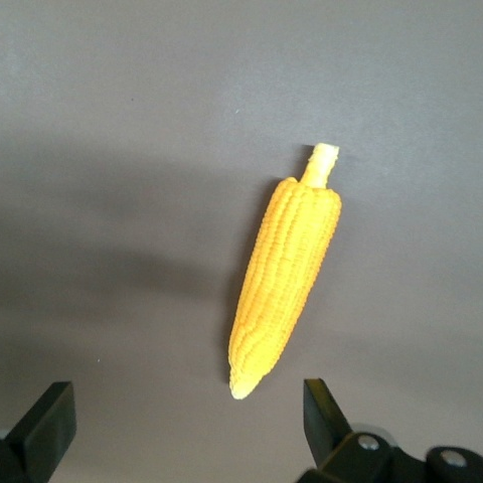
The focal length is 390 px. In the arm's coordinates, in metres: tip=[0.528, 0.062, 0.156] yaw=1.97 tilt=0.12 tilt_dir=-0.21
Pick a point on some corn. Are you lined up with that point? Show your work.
Corn: at (304, 210)
Where the gripper would land: (213, 276)
Error right in the image ~ 0.063 m
Error up in the image ~ 0.058 m
Image right, in the arm's axes = (cos(yaw), sin(yaw)) = (cos(1.97), sin(1.97)) = (-0.389, 0.921)
Image up, in the arm's axes = (-sin(yaw), cos(yaw)) = (-0.921, -0.389)
Move = error right * image right + error up * image up = 0.063 * (-0.389, 0.921) + 0.058 * (-0.921, -0.389) = (-0.078, 0.035) m
Goal = tip + move = (0.528, 0.062) + (-0.078, 0.035) = (0.450, 0.097) m
Length of the move = sqrt((-0.078)**2 + 0.035**2) = 0.085 m
Lined up (within 0.02 m)? 0.085 >= 0.02, so no
